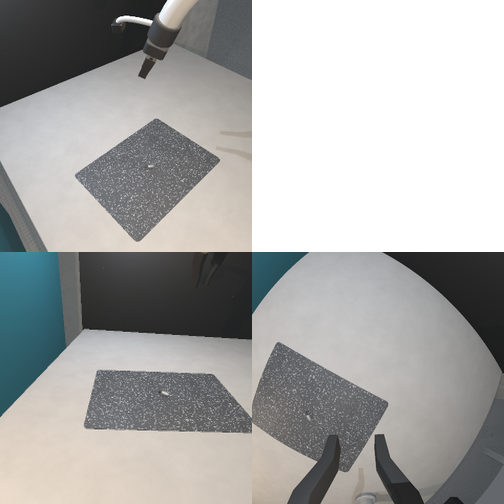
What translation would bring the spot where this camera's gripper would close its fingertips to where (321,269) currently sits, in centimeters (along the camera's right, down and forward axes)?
(-17.4, -45.0, 23.3)

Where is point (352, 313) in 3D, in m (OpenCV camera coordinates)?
(-0.077, -0.200, 0.393)

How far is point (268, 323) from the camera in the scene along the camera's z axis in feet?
1.075

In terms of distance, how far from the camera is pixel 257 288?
0.333m

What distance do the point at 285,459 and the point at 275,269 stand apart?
773 millimetres

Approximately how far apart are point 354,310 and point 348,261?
0.738 feet

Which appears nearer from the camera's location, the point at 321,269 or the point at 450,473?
the point at 321,269

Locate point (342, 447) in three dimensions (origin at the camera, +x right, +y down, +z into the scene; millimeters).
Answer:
(-113, 227, 402)

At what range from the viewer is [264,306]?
318 mm

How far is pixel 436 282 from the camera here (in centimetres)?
42.7

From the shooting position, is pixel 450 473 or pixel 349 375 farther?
pixel 450 473

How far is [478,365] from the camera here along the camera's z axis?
0.526m

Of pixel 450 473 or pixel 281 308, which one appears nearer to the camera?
pixel 281 308

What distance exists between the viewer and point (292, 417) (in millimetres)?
362

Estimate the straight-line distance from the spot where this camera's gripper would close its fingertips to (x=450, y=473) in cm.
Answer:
71.0

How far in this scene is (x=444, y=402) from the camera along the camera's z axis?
0.483m

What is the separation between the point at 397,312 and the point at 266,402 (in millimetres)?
524

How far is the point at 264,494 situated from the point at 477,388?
112.9cm

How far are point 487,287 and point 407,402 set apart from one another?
497 millimetres

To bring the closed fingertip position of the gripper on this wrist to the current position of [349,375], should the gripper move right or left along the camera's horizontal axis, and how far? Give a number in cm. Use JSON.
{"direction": "left", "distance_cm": 6.4}

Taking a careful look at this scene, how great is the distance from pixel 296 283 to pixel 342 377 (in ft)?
1.224

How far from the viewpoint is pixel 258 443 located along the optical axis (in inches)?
12.96

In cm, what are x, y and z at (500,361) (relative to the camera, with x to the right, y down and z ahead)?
(66.6, -8.8, 53.7)

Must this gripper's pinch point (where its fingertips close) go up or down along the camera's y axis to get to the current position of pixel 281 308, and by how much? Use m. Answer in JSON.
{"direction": "up", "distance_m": 0.291}

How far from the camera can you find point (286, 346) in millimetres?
350
